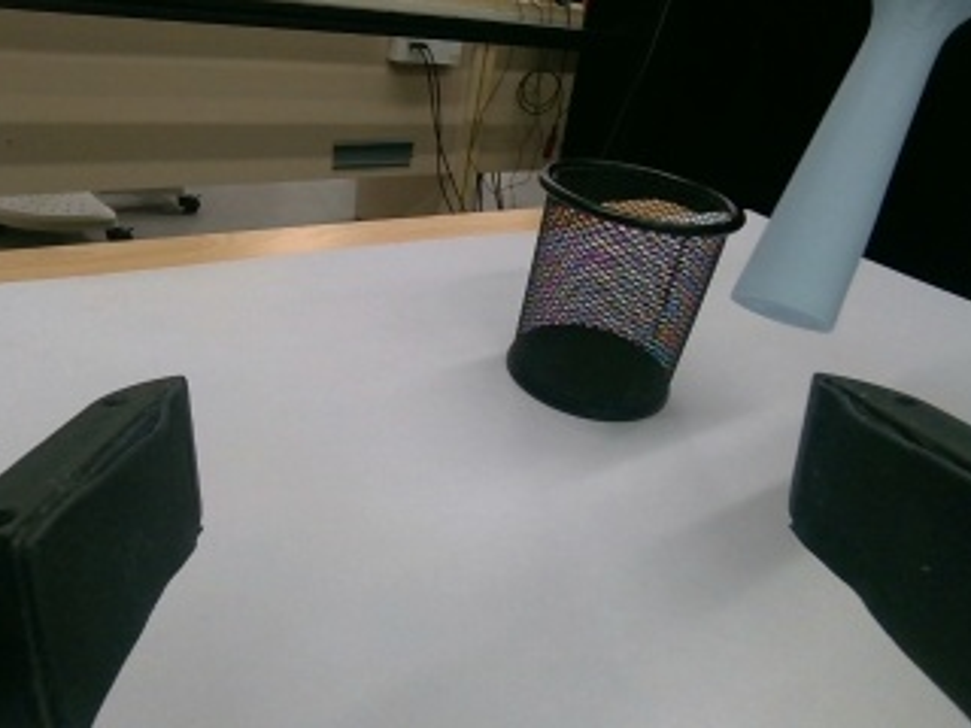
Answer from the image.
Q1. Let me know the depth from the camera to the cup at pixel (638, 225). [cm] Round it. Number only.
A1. 26

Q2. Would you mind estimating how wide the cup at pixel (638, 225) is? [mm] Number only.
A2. 75

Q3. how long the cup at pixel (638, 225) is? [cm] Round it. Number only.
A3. 12

